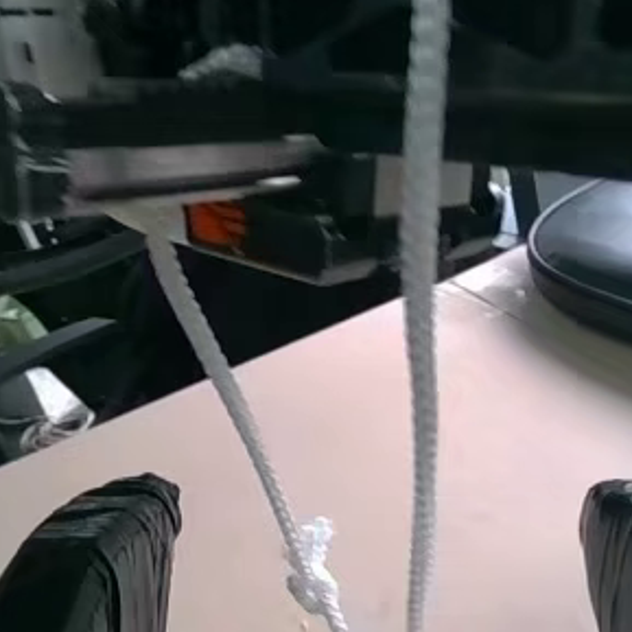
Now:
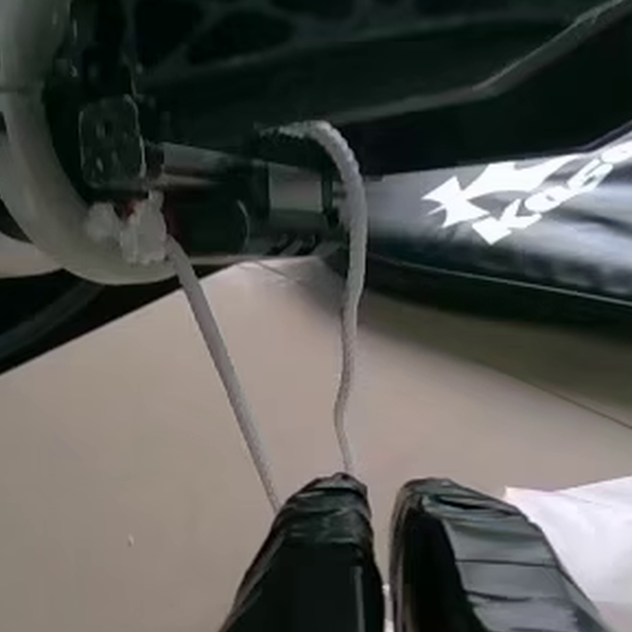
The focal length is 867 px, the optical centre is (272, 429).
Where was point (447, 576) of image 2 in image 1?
on the gripper
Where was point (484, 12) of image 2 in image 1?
on the gripper
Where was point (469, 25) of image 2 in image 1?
on the gripper
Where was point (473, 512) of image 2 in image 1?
on the gripper
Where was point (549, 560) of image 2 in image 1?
on the gripper
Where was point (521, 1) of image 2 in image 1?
on the gripper
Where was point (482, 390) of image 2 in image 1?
out of view
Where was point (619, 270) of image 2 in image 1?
out of view
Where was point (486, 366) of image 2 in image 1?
out of view
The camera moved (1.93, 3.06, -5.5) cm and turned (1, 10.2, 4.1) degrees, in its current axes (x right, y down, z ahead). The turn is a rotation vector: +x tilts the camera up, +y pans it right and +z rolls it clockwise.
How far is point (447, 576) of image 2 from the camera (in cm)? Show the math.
Same point in image 1: it moves with the camera, so can't triangulate
Depth by eye: about 7.0 cm
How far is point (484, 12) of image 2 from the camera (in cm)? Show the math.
Same point in image 1: it moves with the camera, so can't triangulate
Depth by eye: about 7.9 cm
